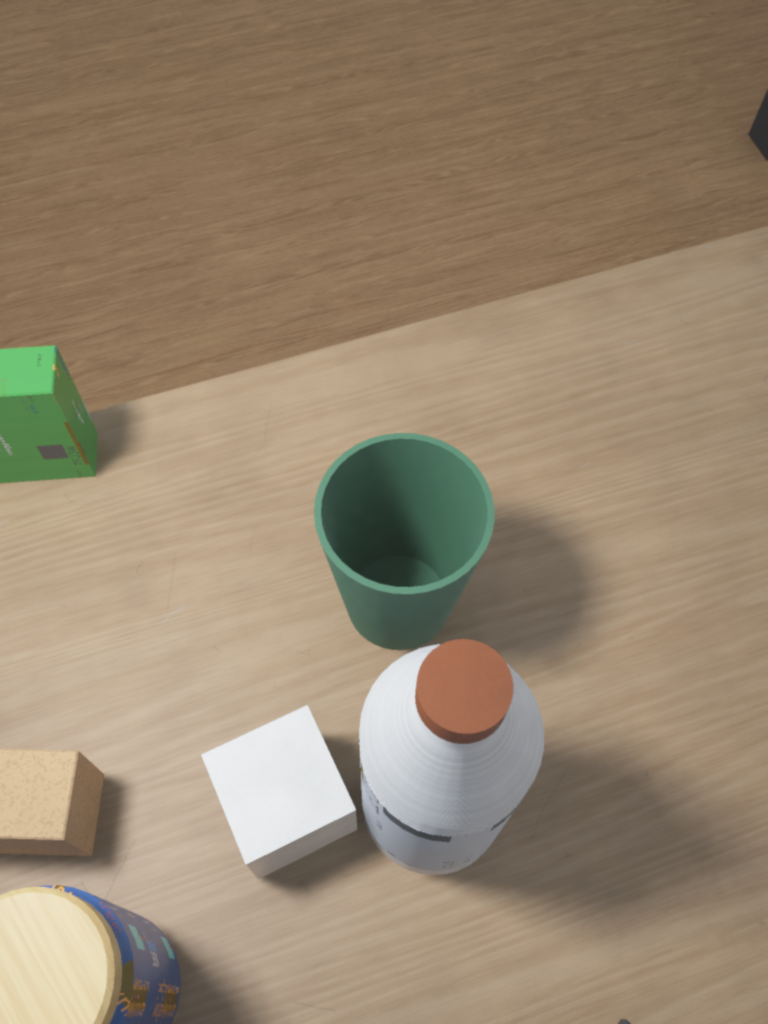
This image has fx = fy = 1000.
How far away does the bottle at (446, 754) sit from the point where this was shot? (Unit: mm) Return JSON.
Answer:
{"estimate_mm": 322}
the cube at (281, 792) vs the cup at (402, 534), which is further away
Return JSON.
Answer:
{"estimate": "cup"}
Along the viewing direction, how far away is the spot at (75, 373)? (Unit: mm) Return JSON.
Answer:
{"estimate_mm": 1582}
